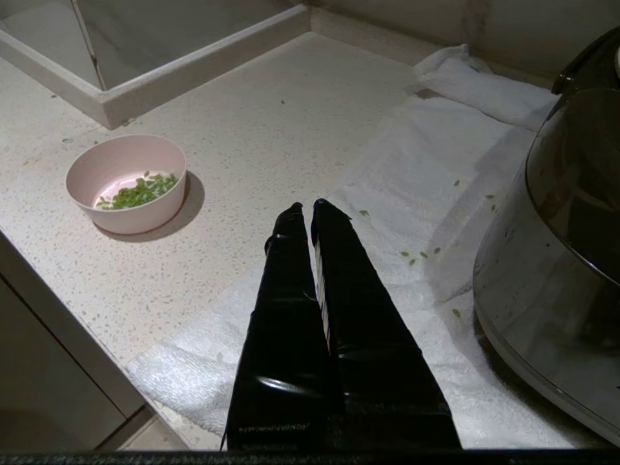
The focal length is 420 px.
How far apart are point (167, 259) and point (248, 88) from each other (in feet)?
1.066

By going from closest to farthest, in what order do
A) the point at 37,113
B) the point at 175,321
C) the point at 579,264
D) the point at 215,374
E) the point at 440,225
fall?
the point at 579,264, the point at 215,374, the point at 175,321, the point at 440,225, the point at 37,113

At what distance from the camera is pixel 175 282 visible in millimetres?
371

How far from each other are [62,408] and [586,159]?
0.925m

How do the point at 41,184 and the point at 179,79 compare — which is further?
the point at 179,79

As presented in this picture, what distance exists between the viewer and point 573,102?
0.728 ft

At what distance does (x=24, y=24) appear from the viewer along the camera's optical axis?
1.802 ft

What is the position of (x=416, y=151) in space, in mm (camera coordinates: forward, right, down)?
(501, 124, -96)

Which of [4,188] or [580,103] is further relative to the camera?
[4,188]

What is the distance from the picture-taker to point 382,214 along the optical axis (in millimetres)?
432

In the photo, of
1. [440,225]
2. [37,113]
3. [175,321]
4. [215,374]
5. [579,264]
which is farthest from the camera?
[37,113]

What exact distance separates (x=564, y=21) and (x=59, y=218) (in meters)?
0.633

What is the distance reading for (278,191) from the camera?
1.498ft

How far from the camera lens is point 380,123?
0.547m

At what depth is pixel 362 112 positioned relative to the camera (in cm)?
56.7

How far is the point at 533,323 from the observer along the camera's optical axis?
24.4 cm

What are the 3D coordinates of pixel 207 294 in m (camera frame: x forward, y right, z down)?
(0.364, -0.093, 0.056)

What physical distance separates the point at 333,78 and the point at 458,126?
0.679ft

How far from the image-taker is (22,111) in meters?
0.546

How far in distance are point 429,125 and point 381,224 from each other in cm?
18.4

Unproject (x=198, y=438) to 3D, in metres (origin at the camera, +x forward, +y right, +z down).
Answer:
(0.287, -0.080, 0.147)

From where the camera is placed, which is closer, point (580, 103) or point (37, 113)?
point (580, 103)

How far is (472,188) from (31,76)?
65.1 cm
